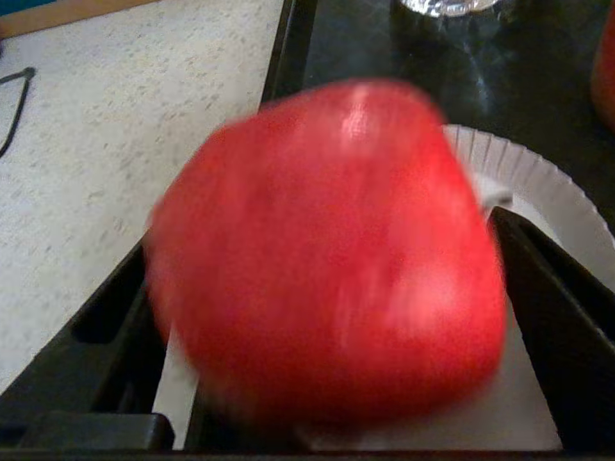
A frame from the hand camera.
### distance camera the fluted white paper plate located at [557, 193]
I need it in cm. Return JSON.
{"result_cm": 12.0}

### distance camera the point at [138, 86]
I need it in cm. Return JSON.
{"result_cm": 21.9}

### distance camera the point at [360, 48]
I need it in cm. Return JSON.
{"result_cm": 18.3}

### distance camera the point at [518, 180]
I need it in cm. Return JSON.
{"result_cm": 12.8}

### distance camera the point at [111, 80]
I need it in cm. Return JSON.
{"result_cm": 22.8}

